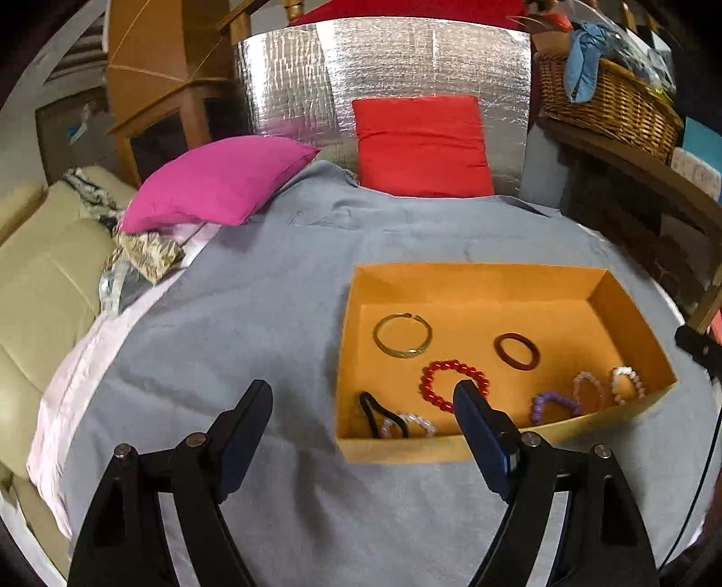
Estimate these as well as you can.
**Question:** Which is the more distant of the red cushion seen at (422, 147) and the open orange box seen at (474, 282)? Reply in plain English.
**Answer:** Of the red cushion seen at (422, 147) and the open orange box seen at (474, 282), the more remote from the camera is the red cushion.

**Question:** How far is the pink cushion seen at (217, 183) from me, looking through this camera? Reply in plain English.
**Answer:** The pink cushion seen at (217, 183) appears at a camera distance of 15.8 in.

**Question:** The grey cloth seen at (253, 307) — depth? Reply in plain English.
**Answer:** From the lens, the grey cloth seen at (253, 307) is about 14.7 in away.

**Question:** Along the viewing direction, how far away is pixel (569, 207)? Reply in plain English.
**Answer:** Pixel (569, 207) sits 33.0 in from the camera.

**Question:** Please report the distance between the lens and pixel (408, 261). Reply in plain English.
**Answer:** The distance from the camera to pixel (408, 261) is 16.5 in.

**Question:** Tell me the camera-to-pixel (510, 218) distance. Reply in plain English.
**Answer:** In this image, the depth of pixel (510, 218) is roughly 21.1 in.

